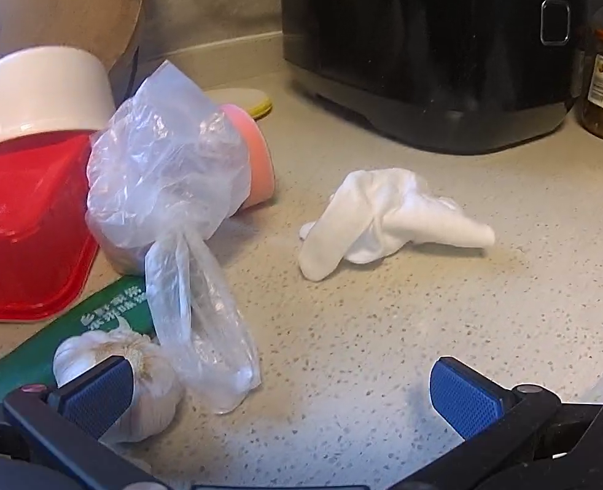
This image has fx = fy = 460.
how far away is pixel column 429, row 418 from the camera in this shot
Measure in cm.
~17.9 centimetres
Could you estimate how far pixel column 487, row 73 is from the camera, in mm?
~329 millimetres
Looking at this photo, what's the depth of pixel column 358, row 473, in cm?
~16.2 centimetres
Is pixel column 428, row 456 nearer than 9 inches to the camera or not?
Yes
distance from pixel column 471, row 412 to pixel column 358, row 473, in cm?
~7.5 centimetres
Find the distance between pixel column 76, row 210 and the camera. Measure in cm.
~26.5 centimetres
